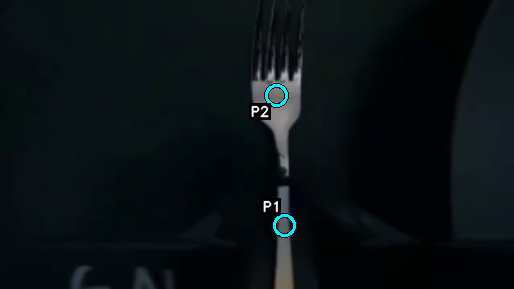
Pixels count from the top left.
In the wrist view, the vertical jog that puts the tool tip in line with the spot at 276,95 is 0.040 metres up.
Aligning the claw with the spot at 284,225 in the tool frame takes 0.000 metres right and 0.009 metres down.
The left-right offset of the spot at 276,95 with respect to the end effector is 0.003 metres left.
